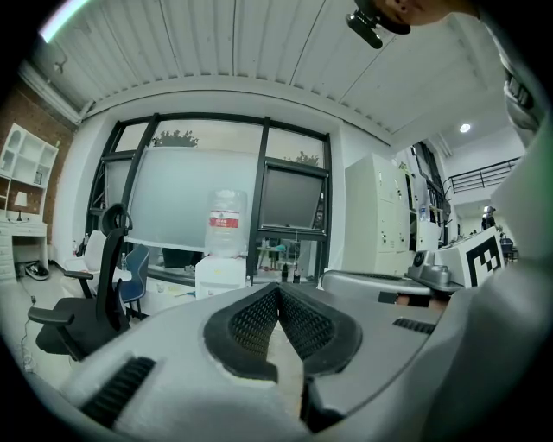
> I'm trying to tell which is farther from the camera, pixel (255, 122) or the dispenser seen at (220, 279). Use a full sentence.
Of pixel (255, 122) and the dispenser seen at (220, 279), the one with the larger depth is pixel (255, 122).
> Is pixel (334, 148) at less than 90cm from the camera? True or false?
False
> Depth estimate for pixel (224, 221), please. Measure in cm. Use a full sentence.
Measured from the camera, pixel (224, 221) is 75.4cm away.
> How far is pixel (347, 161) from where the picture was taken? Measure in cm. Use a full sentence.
Pixel (347, 161) lies at roughly 139.7cm from the camera.
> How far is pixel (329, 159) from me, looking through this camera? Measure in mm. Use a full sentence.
In this image, the depth of pixel (329, 159) is roughly 1648mm.
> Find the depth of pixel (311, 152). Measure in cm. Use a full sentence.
The z-distance from the camera to pixel (311, 152) is 169.8cm.
